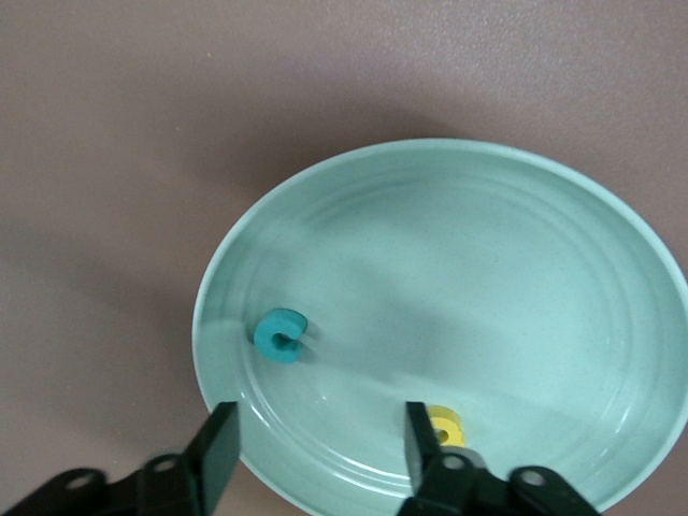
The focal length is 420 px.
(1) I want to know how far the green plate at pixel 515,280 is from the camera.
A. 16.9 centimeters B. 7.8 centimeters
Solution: A.
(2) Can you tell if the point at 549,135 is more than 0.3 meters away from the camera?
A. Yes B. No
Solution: B.
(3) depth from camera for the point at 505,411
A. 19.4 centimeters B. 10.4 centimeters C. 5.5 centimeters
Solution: A.
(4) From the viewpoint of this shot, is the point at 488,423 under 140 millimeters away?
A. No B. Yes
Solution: A.
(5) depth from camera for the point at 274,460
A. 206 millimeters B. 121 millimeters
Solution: A.
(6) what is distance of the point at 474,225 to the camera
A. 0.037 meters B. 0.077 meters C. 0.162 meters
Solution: C.
